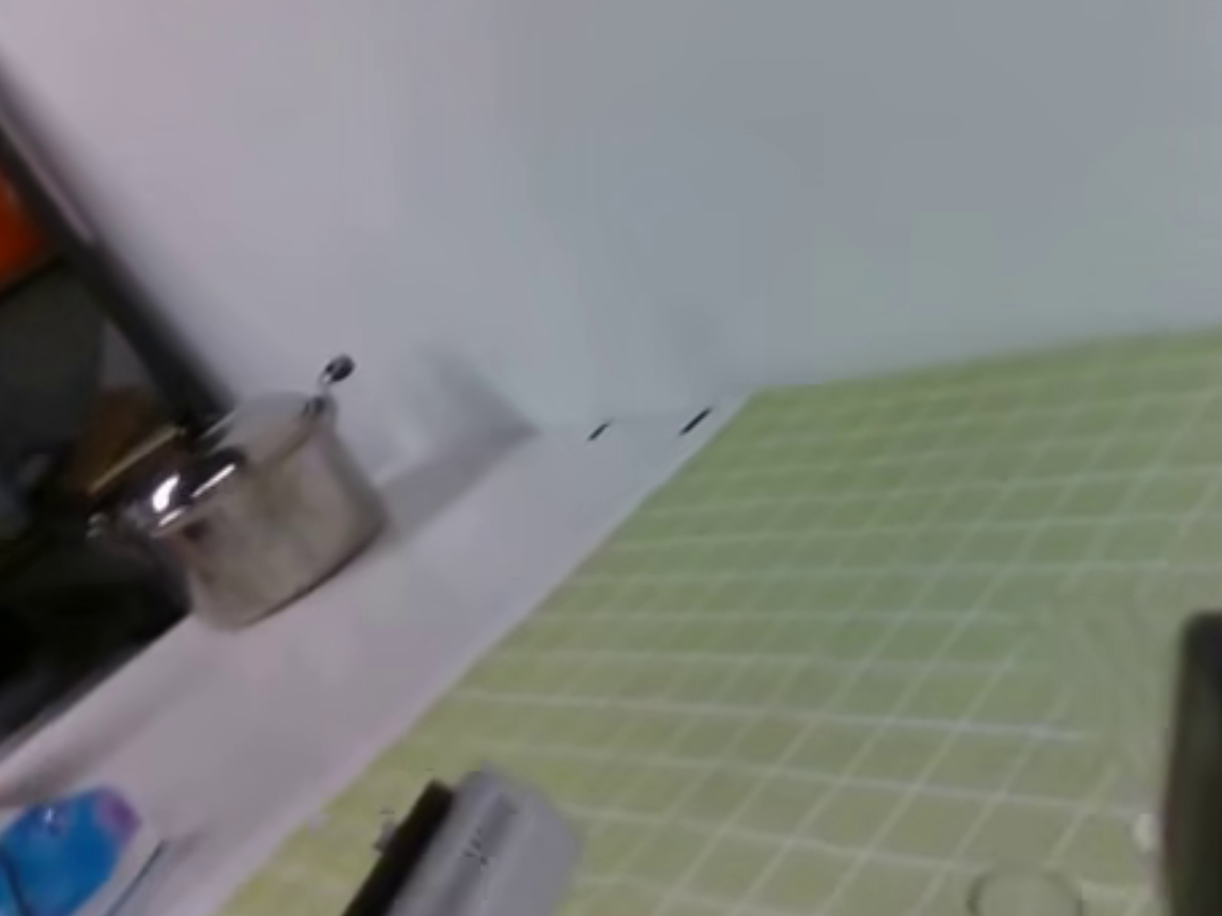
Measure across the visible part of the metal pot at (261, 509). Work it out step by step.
True span ~ 17.0 cm
Edge pixels: (219, 423), (320, 578)
Apparent span = sqrt((320 - 219)**2 + (578 - 423)**2) = 185 px
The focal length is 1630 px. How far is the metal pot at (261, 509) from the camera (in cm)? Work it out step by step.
Depth = focal length * true span / apparent span = 1630 * 17.0 / 185 = 149.8 cm
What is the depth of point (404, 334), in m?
1.62
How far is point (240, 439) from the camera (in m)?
1.47
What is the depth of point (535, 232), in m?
1.38
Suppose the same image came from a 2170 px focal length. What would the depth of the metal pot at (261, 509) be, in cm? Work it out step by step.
Depth = focal length * true span / apparent span = 2170 * 17.0 / 185 = 199.4 cm
